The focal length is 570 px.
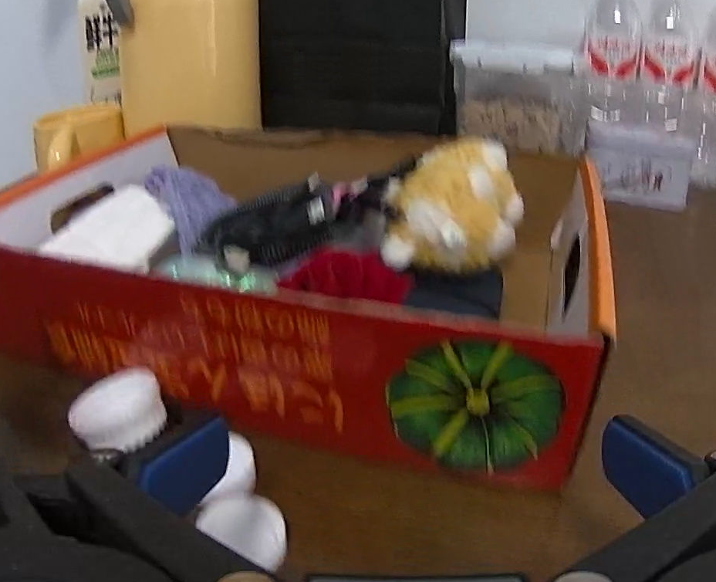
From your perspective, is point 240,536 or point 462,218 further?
point 462,218

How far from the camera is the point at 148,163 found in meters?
0.417

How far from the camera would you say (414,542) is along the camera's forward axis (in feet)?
0.591

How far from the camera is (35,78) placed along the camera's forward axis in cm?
84.4

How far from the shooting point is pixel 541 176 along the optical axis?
359 mm

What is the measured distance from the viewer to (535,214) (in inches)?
14.65

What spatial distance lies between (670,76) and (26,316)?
581 millimetres

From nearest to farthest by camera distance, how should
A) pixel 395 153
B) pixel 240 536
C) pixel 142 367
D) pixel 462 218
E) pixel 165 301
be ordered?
pixel 240 536, pixel 165 301, pixel 142 367, pixel 462 218, pixel 395 153

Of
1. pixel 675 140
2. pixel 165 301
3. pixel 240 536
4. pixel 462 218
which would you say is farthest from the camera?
pixel 675 140

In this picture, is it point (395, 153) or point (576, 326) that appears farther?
point (395, 153)

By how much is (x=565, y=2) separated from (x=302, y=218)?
0.476 metres

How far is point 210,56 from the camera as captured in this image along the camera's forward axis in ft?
1.543

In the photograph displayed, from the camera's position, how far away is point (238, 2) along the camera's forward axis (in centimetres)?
46.5

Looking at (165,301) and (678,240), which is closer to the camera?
(165,301)

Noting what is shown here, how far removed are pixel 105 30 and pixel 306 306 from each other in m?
0.550

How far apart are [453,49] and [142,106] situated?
0.293 metres

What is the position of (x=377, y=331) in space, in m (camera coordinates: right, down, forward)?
(0.006, 0.013, 0.180)

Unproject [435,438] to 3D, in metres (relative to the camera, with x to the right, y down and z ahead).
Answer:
(0.027, 0.052, 0.195)

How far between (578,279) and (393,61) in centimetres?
37.2

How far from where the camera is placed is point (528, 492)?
7.72 inches

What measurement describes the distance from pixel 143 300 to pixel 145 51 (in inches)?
13.65

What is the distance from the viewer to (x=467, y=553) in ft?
0.570

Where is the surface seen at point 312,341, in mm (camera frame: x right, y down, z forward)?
(-15, 17, 191)
